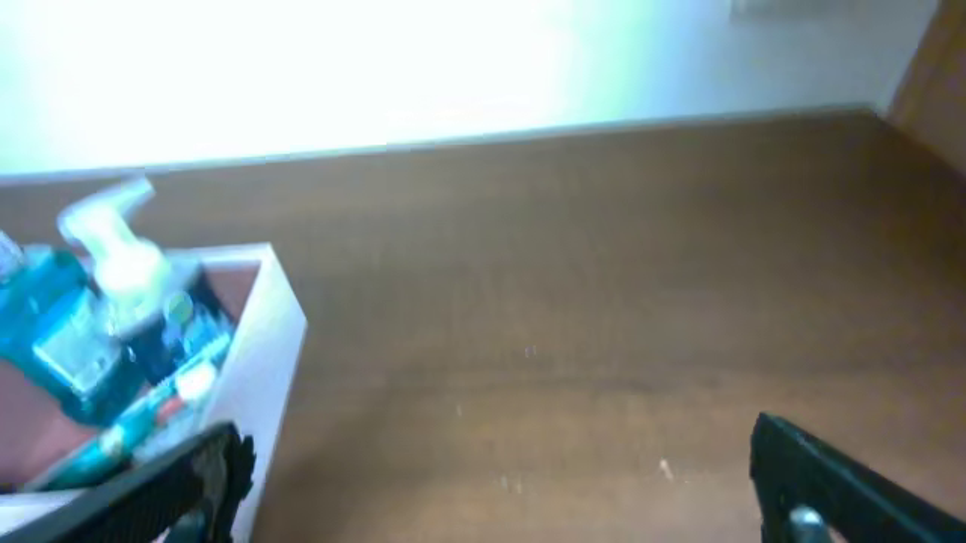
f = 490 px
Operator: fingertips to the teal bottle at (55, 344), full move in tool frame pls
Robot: Move the gripper 29.5 centimetres to the left, 11.6 centimetres down and 21.1 centimetres forward.
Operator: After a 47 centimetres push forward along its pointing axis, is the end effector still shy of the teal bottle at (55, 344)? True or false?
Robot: false
